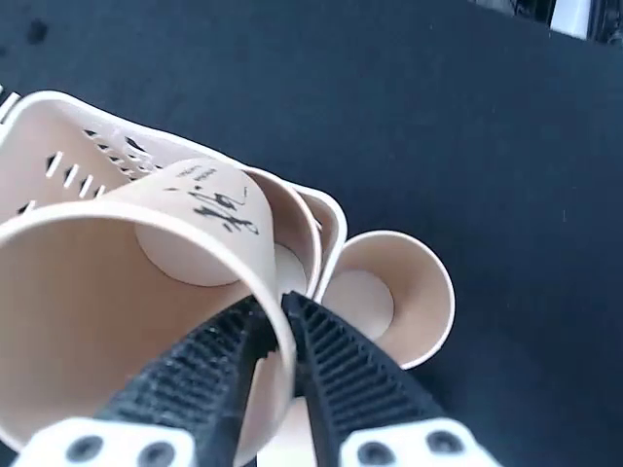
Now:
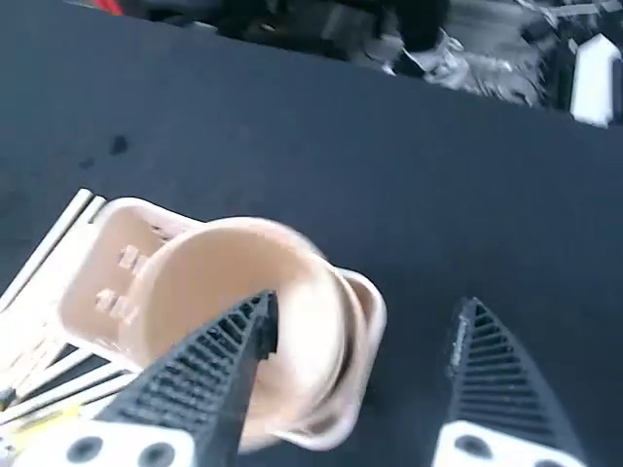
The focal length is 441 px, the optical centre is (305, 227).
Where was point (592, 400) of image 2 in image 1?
[527, 314]
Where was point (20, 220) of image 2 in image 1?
out of view
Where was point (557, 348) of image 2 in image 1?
[498, 264]
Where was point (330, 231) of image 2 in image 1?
[273, 138]
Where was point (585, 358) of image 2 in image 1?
[524, 274]
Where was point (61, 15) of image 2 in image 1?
out of view
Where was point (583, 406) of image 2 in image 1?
[517, 319]
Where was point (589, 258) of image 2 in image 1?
[540, 173]
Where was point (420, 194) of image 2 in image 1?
[373, 99]
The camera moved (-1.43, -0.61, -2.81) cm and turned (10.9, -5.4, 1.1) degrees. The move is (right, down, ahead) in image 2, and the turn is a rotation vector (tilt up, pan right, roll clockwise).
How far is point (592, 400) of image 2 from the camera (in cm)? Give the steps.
Match in image 1: (527, 314)
Lens distortion: small
Corrected for the turn = (527, 314) rotated by (-10.9, 5.4, -1.1) degrees = (600, 408)
Shift in x = 600 − 592 = 8 px, too small to triangulate
Depth ≈ 32.2 cm
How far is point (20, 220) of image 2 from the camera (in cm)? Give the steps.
Match in image 1: out of view, so can't triangulate
Depth ≈ 39.6 cm
